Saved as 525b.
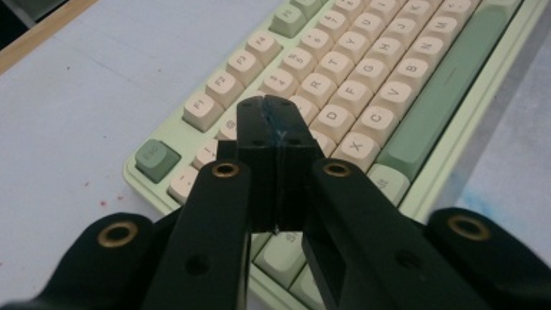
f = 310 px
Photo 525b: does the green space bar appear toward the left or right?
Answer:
Right.
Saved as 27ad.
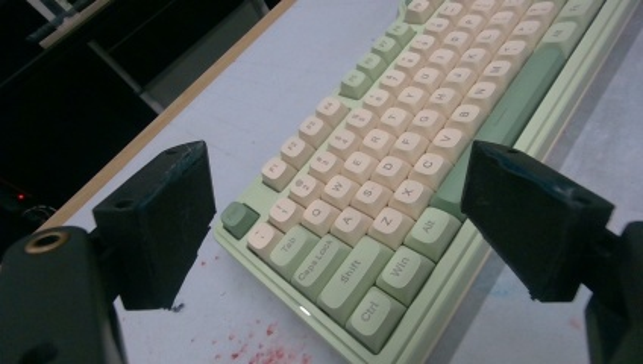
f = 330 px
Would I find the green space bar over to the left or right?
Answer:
Right.
